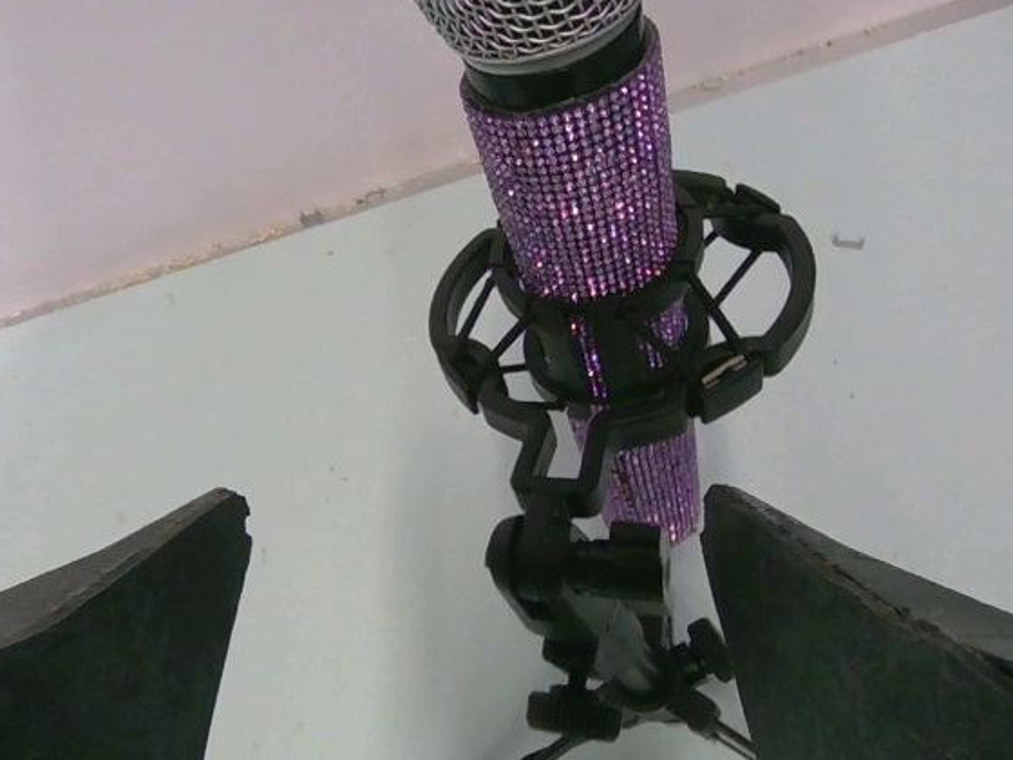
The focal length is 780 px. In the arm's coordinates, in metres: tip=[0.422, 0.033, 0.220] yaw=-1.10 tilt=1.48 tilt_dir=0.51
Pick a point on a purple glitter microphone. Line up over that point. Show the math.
Purple glitter microphone: pixel (552, 37)
Going straight down, the gripper lands at: (495, 529)
Offset right in the image ≈ 0.034 m
Offset up in the image ≈ 0.060 m
Image right, in the arm's axes = (cos(yaw), sin(yaw)) = (cos(-1.10), sin(-1.10)) = (0.454, -0.891)
Image up, in the arm's axes = (-sin(yaw), cos(yaw)) = (0.891, 0.454)
Move = offset right * image right + offset up * image up = 0.034 * (0.454, -0.891) + 0.060 * (0.891, 0.454) = (0.069, -0.003) m
New position = tip + move = (0.422, 0.033) + (0.069, -0.003) = (0.491, 0.030) m
Length of the move = sqrt(0.069^2 + (-0.003)^2) = 0.069 m
Lined up to begin with (within 0.02 m)? 0.069 >= 0.02, so no
